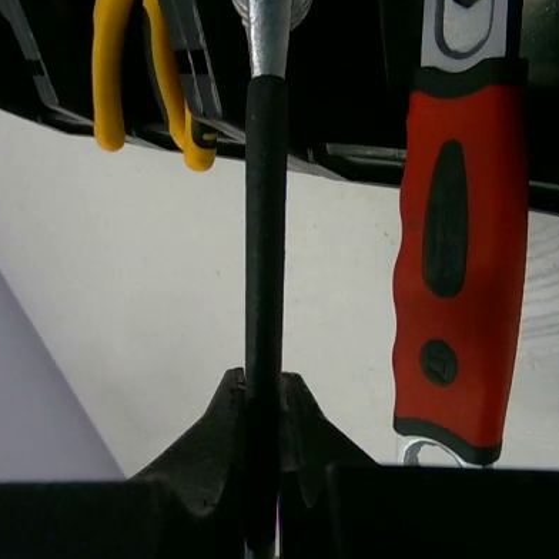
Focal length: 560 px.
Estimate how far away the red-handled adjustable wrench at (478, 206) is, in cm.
14.3
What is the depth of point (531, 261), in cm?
20.0
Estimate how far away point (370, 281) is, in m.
0.27
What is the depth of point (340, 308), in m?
0.29
